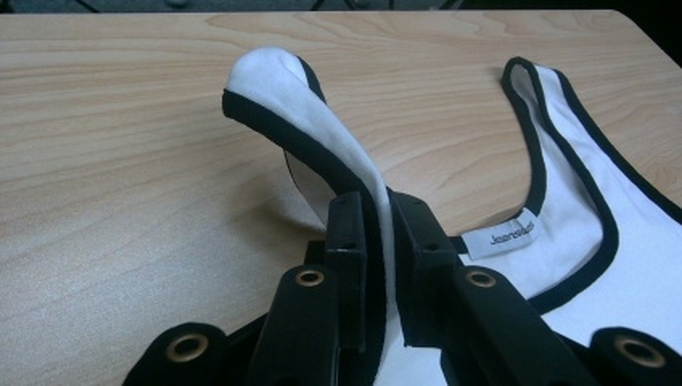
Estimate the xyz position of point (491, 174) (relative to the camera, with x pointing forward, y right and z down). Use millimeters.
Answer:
(208, 91, -11)

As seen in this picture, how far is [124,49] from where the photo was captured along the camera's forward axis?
17.3cm

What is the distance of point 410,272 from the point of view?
0.077 m

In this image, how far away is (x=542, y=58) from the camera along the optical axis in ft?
0.979

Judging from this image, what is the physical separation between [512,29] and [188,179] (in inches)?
11.87

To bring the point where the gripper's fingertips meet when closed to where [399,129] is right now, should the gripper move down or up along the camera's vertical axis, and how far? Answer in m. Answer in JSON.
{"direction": "up", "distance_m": 0.044}

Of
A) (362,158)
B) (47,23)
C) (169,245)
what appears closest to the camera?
(362,158)

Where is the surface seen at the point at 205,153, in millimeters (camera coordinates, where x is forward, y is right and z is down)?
(158, -61, -18)

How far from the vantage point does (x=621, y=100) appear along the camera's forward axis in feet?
0.997

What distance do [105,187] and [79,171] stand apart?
12 mm

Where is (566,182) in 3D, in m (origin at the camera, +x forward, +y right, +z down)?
(0.220, 0.145, -0.006)

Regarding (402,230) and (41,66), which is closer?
(402,230)

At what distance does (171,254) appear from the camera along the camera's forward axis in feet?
0.436

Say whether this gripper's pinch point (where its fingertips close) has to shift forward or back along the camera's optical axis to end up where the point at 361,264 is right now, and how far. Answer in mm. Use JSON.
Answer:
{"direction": "back", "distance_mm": 38}

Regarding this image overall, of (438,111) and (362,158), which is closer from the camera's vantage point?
(362,158)

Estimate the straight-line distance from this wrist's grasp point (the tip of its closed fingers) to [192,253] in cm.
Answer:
7.4

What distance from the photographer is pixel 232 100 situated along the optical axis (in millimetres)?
100

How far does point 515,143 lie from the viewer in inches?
9.03

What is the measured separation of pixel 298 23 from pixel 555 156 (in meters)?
0.190

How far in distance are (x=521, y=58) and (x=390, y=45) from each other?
0.320 ft

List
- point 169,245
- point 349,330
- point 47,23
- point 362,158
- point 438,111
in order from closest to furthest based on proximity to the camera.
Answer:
point 349,330 → point 362,158 → point 169,245 → point 47,23 → point 438,111

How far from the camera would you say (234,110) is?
3.97 inches

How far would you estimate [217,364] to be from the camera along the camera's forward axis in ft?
0.175

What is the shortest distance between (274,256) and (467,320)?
97 millimetres

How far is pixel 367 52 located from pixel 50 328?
212mm

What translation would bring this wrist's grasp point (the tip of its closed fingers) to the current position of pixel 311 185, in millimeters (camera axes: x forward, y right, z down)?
(19, -21, -9)
